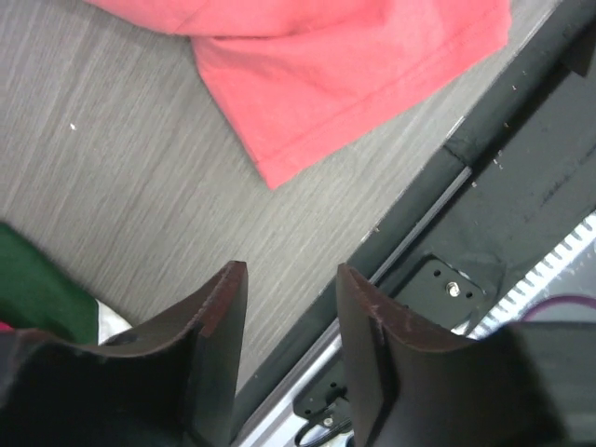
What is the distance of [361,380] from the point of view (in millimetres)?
87

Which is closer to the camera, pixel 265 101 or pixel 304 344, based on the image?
pixel 265 101

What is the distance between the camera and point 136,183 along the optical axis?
255 millimetres

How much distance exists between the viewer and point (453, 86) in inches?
9.89

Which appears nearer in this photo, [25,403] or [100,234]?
[25,403]

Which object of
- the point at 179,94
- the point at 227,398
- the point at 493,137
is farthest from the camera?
the point at 493,137

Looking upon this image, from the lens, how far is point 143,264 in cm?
27.9

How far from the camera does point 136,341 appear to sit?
6.9cm

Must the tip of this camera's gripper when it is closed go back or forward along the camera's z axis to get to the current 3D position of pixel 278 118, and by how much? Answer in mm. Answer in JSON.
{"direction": "forward", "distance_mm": 92}

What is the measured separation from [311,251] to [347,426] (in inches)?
7.79

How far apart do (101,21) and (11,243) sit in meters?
0.161

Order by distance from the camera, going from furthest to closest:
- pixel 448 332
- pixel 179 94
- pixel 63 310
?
pixel 63 310 > pixel 179 94 > pixel 448 332

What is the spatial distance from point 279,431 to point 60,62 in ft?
1.183

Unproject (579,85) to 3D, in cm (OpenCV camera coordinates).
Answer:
(20.0, -10.0, 25.7)

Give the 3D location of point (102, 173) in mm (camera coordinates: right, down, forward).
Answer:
(-135, -36, 249)

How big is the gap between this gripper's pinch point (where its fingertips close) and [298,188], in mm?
127

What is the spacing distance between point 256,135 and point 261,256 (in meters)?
0.095

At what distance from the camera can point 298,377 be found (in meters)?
0.343

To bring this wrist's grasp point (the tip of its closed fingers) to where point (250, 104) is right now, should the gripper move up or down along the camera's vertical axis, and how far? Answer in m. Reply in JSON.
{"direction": "up", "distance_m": 0.097}

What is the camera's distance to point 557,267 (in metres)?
0.318

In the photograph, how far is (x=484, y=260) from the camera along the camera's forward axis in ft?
1.004

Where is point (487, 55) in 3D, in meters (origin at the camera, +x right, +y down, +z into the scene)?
(0.124, -0.112, 0.238)

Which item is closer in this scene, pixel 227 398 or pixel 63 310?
pixel 227 398

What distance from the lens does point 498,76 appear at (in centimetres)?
26.1

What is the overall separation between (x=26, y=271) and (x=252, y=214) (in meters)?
0.163

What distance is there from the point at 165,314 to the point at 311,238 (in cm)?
20.0

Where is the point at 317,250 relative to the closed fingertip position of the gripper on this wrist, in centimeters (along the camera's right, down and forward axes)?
(1.8, 0.2, 14.1)
